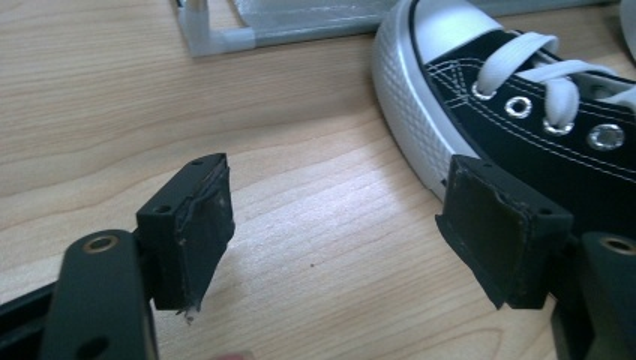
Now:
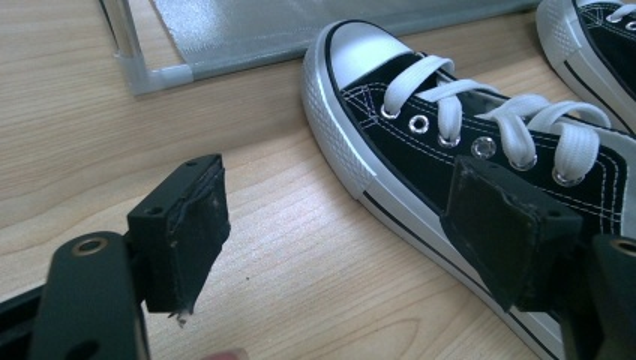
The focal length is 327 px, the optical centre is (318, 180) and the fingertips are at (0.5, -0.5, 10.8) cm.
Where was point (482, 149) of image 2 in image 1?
[603, 138]
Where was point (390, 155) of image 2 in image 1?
[481, 140]
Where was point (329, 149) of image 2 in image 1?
[404, 130]
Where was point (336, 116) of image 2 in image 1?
[419, 92]
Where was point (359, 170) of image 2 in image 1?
[441, 154]
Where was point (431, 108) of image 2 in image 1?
[535, 90]
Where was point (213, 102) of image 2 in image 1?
[275, 72]
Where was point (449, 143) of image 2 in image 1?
[557, 130]
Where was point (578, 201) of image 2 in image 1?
out of view
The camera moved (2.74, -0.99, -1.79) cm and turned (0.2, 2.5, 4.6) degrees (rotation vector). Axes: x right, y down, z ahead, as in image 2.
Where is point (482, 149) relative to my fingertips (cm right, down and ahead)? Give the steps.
In image 1: (603, 138)
Lens distortion: small
Without the rotation = (603, 138) rotated by (-0.2, -2.5, -4.6) degrees = (575, 119)
Disparity in x = 575 - 482 = 93 px
Pixels from centre = 575 - 318 = 257 px
Depth = (focal length * move right - pixels from centre * move ahead) / disparity = (327 * 2.74 - 257 * (-1.79)) / 93 = (895.98 - (-460.03)) / 93 = 1356.01 / 93 = 14.6 cm
Right of the camera = (x - centre x) * depth / focal length = (482 - 318) * 14.6 / 327 = 7.3 cm
Down from the camera = (y - centre y) * depth / focal length = (149 - 180) * 14.6 / 327 = -1.4 cm
Offset = (right, down, depth) - fingertips = (7.3, -1.4, 14.6) - (0.5, -0.5, 10.8) = (6.8, -0.9, 3.8) cm
Between the fingers? no
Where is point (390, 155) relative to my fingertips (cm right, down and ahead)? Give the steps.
In image 1: (481, 140)
Lens distortion: small
Without the rotation = (481, 140) rotated by (-0.2, -2.5, -4.6) degrees = (460, 130)
Disparity in x = 460 - 390 = 70 px
Pixels from centre = 460 - 318 = 142 px
Depth = (focal length * move right - pixels from centre * move ahead) / disparity = (327 * 2.74 - 142 * (-1.79)) / 70 = (895.98 - (-254.18)) / 70 = 1150.16 / 70 = 16.4 cm
Right of the camera = (x - centre x) * depth / focal length = (390 - 318) * 16.4 / 327 = 3.6 cm
Down from the camera = (y - centre y) * depth / focal length = (155 - 180) * 16.4 / 327 = -1.3 cm
Offset = (right, down, depth) - fingertips = (3.6, -1.3, 16.4) - (0.5, -0.5, 10.8) = (3.1, -0.8, 5.6) cm
Between the fingers? no
